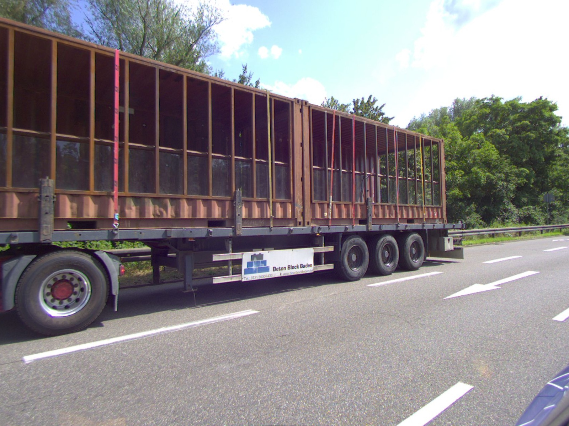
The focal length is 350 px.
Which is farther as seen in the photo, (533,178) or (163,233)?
(533,178)

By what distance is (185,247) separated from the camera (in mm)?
6244

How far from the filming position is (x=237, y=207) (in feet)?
20.7

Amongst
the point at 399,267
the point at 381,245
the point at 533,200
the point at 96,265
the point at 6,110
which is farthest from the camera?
the point at 533,200

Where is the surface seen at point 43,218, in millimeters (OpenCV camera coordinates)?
(-3115, 63, 4481)

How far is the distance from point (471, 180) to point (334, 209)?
26.0 m

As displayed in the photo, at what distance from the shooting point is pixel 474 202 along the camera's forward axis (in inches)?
1234

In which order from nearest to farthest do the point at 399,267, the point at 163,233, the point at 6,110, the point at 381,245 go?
the point at 163,233 < the point at 6,110 < the point at 381,245 < the point at 399,267

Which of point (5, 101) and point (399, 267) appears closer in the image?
point (5, 101)

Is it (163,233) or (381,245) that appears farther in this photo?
(381,245)

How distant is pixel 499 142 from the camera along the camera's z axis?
35.2 m

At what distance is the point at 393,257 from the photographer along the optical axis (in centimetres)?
942

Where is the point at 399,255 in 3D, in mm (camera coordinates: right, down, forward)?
(3047, 1079, 9442)

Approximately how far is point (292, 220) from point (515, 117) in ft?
129

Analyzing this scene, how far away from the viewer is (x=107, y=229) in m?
4.92

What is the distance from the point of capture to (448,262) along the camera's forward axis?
442 inches

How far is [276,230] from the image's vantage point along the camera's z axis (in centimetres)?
680

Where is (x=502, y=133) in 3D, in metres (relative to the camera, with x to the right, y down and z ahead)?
(21.54, -7.60, 35.39)

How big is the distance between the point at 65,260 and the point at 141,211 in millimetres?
1181

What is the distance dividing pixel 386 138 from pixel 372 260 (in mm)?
4194

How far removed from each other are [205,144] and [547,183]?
147 ft

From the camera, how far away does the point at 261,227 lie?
6.81 m

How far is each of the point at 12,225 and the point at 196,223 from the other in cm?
245
